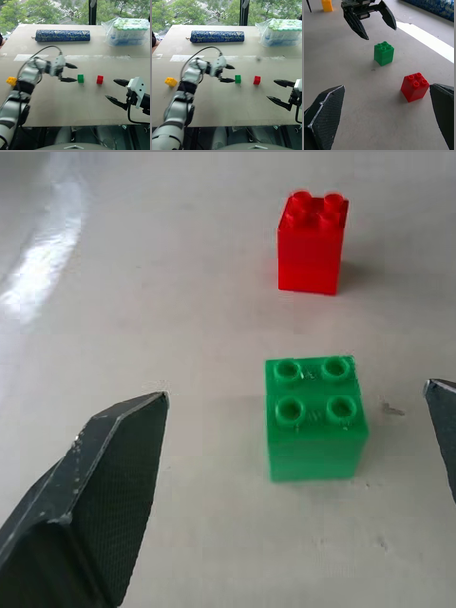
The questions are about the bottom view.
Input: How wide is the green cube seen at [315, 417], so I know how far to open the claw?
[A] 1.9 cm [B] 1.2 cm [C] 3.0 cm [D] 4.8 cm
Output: C
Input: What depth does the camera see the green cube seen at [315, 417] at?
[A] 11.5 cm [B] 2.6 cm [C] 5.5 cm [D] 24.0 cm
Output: A
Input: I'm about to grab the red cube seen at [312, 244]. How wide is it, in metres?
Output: 0.030 m.
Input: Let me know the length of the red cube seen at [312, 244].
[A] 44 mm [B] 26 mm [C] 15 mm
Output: A
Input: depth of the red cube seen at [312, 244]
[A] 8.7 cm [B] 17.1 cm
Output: B
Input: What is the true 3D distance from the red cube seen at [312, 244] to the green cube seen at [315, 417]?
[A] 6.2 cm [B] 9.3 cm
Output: B
